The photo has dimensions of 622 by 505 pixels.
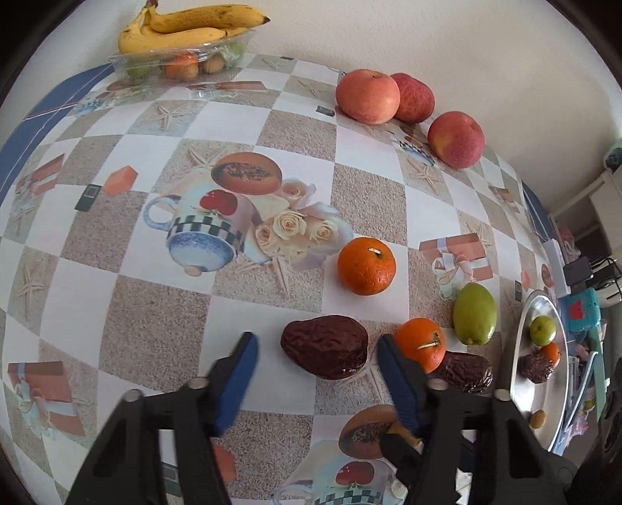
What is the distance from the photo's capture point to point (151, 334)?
10.5 centimetres

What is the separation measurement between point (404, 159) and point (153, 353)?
260 millimetres

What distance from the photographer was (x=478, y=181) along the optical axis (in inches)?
10.39

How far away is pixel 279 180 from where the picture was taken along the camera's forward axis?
0.161 meters

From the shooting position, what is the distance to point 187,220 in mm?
133

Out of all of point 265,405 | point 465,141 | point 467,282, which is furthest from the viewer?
point 465,141

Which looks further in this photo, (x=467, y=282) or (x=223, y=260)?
(x=467, y=282)

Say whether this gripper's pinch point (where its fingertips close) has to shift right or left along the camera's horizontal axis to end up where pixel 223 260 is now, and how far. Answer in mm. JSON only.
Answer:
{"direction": "left", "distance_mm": 53}

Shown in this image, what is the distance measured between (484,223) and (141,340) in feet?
1.053

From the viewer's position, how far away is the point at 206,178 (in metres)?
0.145

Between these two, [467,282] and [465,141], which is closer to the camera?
[467,282]

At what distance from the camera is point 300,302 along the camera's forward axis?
0.138 m

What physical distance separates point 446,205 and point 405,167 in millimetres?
54

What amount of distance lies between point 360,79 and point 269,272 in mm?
210

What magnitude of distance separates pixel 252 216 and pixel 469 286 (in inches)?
6.58

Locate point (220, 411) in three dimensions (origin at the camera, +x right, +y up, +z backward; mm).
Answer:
(-30, -44, -63)

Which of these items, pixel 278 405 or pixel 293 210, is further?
pixel 293 210

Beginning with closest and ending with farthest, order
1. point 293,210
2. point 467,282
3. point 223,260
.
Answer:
point 223,260 < point 293,210 < point 467,282

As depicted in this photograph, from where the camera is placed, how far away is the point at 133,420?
0.047 m

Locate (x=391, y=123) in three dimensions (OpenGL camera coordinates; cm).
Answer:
(9.6, 19.0, -24.8)

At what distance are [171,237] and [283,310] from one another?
0.271ft

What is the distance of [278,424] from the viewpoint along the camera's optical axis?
0.109 meters

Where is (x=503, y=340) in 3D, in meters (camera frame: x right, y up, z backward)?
(0.191, -0.068, -0.180)

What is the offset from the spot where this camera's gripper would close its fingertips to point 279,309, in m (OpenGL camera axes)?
(-0.020, 0.014, -0.002)

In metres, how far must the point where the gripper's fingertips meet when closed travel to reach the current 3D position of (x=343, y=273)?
0.039

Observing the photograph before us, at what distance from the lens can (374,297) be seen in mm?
153

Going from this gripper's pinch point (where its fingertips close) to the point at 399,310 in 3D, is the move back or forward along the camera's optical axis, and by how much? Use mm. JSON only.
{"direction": "forward", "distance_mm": 24}
